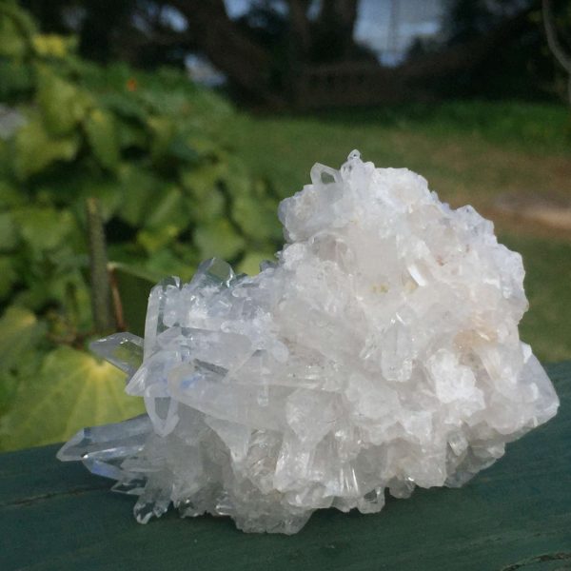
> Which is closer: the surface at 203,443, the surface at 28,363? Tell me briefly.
The surface at 203,443, it seems.
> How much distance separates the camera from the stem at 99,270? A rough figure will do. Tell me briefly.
Depth: 78 centimetres.
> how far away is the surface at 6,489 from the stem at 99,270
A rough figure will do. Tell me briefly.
approx 23 centimetres
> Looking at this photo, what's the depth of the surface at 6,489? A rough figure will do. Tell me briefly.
Depth: 57 centimetres.
